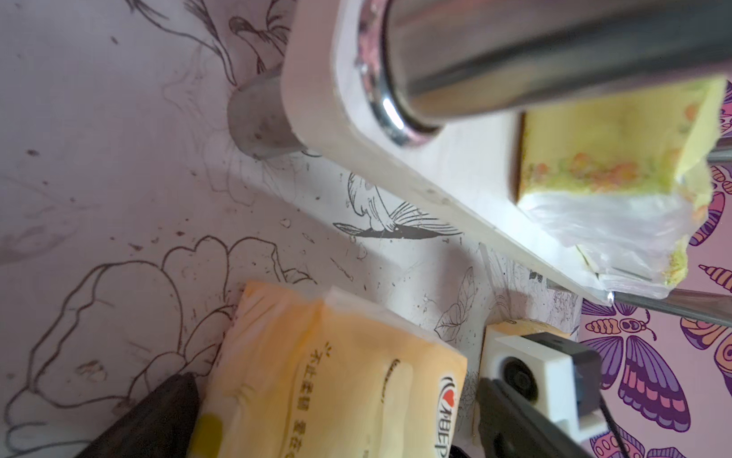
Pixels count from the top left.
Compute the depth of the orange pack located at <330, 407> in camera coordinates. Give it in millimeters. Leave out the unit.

72

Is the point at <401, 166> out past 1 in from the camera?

Yep.

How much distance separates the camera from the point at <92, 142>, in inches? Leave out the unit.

3

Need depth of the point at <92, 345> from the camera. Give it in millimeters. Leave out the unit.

74

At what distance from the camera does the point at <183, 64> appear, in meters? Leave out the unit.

0.09

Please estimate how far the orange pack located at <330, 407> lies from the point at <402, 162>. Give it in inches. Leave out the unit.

2

